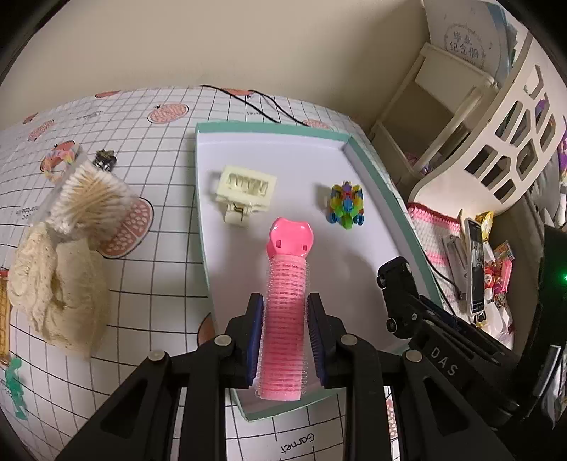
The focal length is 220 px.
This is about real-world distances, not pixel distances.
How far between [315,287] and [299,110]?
0.35m

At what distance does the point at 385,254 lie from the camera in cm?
23.8

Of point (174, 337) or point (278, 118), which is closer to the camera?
point (174, 337)

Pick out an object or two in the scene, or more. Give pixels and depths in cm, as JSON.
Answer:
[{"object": "gridded tabletop", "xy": [160, 268], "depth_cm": 16.0}, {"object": "teal-rimmed tray", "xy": [372, 170], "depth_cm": 27.4}, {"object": "pink hair roller", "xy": [285, 319], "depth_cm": 10.9}]

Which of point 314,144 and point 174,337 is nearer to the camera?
point 174,337

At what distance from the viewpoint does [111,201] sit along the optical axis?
0.14 metres

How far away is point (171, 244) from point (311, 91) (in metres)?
0.44

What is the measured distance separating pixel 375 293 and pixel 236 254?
5.68 inches

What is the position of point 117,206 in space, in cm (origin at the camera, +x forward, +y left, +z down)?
(14.7, 14.3, -3.2)

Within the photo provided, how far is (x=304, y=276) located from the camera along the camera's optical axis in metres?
0.12

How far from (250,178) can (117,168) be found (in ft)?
0.55

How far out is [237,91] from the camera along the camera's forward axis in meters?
0.35

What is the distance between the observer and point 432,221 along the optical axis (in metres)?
0.33

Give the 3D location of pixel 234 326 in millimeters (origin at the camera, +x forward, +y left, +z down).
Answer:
(91, 22, 37)

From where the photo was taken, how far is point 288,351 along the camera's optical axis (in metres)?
0.10

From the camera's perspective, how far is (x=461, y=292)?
26.6 cm

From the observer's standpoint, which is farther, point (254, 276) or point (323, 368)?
point (254, 276)

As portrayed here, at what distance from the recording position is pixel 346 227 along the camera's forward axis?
0.23 metres
